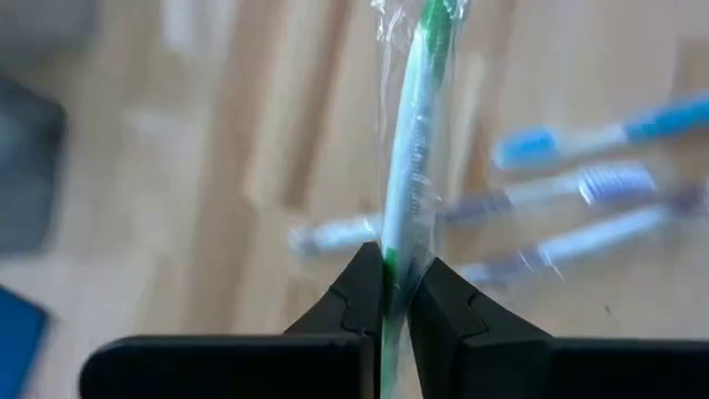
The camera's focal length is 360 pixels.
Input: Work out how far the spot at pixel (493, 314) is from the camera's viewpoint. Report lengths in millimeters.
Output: 66
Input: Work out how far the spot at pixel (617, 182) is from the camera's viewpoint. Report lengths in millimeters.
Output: 192
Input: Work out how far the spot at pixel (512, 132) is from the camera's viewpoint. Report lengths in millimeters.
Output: 207
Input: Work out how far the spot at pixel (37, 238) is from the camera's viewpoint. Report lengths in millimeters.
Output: 269
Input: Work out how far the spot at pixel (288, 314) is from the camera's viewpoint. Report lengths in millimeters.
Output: 224
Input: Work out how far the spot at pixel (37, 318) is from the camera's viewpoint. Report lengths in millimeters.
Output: 262
